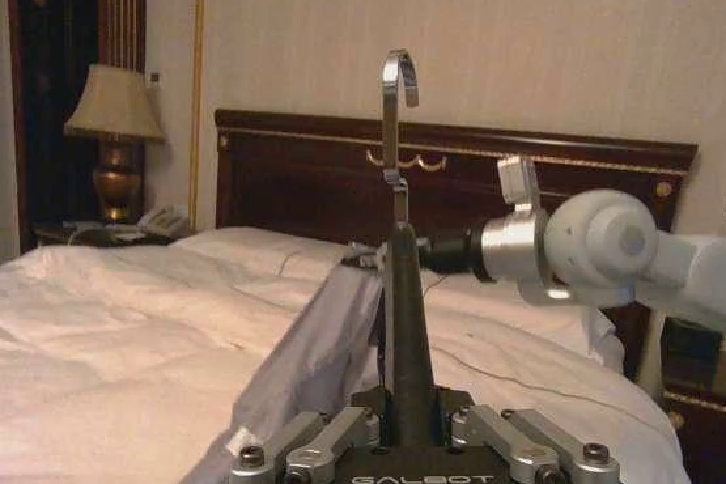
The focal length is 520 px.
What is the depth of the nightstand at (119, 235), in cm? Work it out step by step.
True size ≈ 61.8 cm
Edges: (34, 234), (169, 237)
Size in the image = sqrt((169 - 34)^2 + (237 - 234)^2) = 135 px
Distance = focal length * true size / size in the image = 520 * 61.8 / 135 = 238.0 cm
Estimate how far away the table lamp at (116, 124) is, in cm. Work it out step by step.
True size ≈ 57.2 cm
Edges: (95, 186), (134, 72)
Size in the image = sqrt((134 - 95)^2 + (186 - 72)^2) = 120 px
Distance = focal length * true size / size in the image = 520 * 57.2 / 120 = 247.9 cm
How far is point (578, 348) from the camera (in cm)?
138.4
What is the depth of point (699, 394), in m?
1.251
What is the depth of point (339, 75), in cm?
216.6
